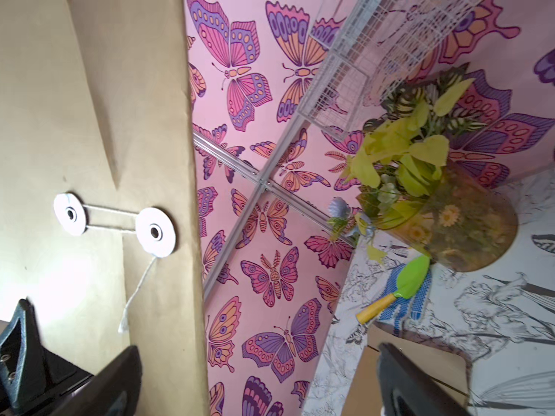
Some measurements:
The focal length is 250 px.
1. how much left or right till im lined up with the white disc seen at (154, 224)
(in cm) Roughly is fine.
left 5
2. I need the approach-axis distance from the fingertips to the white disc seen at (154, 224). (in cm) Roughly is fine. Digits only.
4
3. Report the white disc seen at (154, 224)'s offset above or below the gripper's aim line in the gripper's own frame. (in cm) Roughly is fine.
up 3
